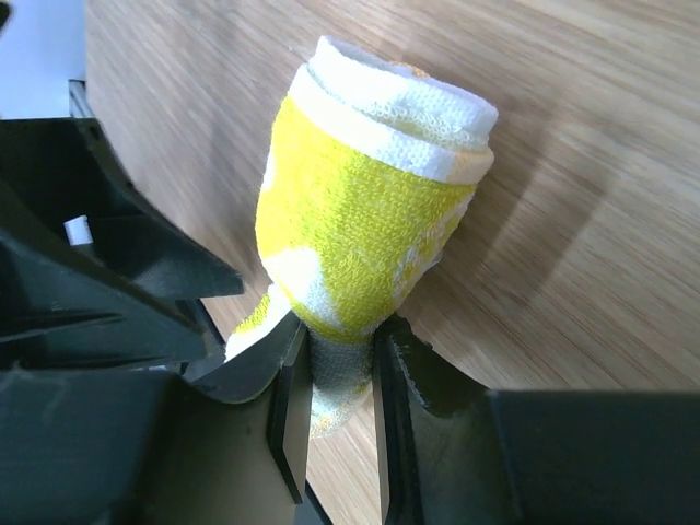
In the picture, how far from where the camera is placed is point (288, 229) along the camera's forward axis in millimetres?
109

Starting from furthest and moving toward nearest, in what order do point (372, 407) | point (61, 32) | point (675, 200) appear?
1. point (61, 32)
2. point (372, 407)
3. point (675, 200)

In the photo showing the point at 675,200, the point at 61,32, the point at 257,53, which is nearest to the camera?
the point at 675,200

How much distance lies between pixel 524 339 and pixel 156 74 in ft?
1.01

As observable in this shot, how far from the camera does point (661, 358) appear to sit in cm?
9.8

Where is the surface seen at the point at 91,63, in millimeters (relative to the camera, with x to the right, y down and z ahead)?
(-272, -207, 442)

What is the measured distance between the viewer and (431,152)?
92mm

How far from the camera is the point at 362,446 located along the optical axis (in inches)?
7.57

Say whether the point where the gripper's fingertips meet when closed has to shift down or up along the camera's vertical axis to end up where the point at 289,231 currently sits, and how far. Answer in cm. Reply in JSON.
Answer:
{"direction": "up", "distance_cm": 2.6}

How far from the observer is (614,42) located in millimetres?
95

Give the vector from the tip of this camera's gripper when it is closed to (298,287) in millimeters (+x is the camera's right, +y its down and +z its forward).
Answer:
(-11, -11, -37)

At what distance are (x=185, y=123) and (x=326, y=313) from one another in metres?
0.23

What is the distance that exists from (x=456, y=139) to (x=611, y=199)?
0.04 metres

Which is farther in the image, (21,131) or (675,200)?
(21,131)

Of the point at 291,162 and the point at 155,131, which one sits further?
the point at 155,131

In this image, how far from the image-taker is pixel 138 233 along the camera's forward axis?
22.8cm

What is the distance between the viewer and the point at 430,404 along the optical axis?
0.213ft

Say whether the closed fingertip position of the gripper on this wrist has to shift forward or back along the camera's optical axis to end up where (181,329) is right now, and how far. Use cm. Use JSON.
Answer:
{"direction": "forward", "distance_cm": 2.8}

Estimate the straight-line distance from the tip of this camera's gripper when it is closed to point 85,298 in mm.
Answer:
104

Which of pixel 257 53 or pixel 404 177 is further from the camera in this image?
pixel 257 53

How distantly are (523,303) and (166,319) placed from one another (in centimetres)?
13.6

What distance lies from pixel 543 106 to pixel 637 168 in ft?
0.09

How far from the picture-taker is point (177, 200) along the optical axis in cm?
31.5

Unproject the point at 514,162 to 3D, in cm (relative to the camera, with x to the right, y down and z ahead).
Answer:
(4.5, -2.7, 11.7)

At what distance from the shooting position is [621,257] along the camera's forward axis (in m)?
0.10

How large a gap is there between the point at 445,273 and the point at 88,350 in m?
0.15

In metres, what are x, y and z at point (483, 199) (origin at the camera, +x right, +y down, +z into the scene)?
(0.039, -0.018, 0.126)
